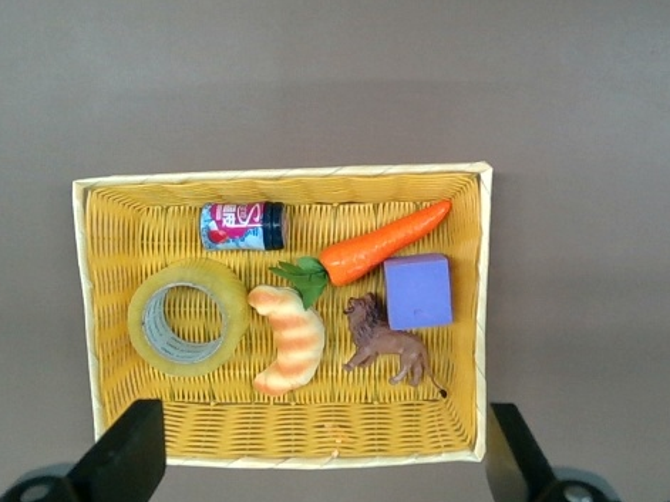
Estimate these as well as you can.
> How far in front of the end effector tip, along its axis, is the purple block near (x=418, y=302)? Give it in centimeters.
35.0
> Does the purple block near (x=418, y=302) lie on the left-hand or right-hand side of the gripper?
right
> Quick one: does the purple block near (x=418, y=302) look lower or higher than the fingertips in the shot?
higher
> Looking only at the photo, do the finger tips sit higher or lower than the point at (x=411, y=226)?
lower
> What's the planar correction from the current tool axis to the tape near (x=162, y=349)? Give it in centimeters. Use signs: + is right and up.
(-18.9, -11.7)
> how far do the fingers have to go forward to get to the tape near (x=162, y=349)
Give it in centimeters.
37.2
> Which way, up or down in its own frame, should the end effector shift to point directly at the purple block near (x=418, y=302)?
down
